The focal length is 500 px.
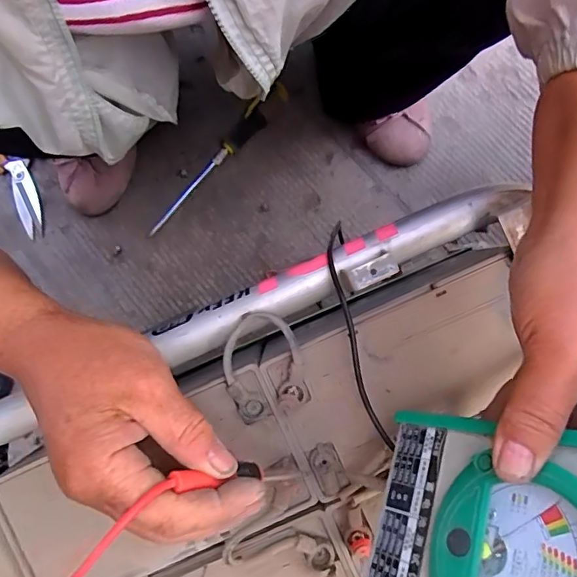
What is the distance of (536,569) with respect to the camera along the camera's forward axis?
19.6cm

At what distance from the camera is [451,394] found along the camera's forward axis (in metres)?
0.317

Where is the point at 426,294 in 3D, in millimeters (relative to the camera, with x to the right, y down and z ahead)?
(89, 4, 323)

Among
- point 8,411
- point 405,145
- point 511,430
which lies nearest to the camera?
point 511,430

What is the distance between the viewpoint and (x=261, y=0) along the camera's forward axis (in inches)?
10.03

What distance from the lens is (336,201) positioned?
2.090 ft

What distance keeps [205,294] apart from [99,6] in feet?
1.259

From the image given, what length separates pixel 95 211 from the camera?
613 mm

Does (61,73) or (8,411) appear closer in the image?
(61,73)

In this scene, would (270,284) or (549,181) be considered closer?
(549,181)

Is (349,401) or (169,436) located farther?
(349,401)

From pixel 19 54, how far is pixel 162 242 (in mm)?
365

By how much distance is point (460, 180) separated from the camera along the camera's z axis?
0.634m

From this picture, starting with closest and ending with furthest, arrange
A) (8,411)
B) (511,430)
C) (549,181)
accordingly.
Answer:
(511,430), (549,181), (8,411)

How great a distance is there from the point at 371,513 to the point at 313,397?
85 millimetres

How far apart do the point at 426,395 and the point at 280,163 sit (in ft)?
1.378

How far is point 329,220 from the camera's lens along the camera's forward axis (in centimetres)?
63.2

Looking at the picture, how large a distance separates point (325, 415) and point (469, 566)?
12.9 centimetres

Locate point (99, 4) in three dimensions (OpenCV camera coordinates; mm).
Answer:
(-101, -152, 265)

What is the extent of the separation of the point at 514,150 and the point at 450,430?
50.5 cm

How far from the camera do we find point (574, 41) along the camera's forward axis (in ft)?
0.760

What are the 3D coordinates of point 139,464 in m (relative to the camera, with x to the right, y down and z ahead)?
(-0.067, 0.079, 0.224)

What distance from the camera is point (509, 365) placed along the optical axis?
12.18 inches
